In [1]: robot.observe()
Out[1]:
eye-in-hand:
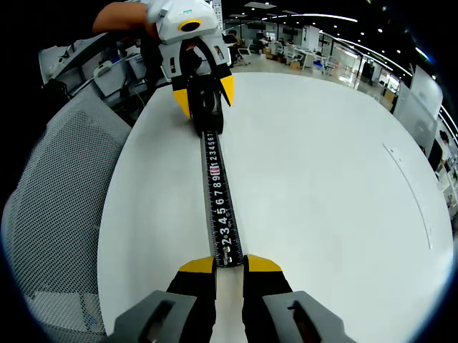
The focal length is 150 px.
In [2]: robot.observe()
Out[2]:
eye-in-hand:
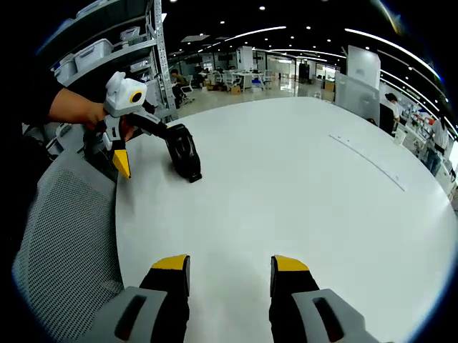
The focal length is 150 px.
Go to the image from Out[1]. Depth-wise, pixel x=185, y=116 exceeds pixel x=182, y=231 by 4.6 in.
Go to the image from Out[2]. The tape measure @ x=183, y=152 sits 10.4 in from the camera.
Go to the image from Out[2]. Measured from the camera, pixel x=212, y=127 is 16.3 in away.
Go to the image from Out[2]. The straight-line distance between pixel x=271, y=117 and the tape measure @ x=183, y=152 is 12.7 in.
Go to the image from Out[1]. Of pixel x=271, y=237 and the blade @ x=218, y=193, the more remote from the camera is the blade @ x=218, y=193.
